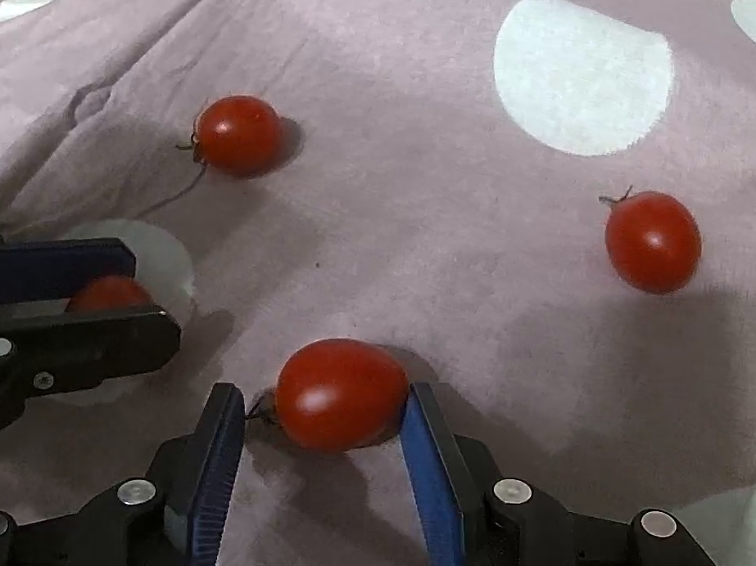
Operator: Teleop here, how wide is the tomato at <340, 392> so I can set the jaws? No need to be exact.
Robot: 3 centimeters
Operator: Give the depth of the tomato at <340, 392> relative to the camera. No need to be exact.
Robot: About 11 centimeters from the camera.
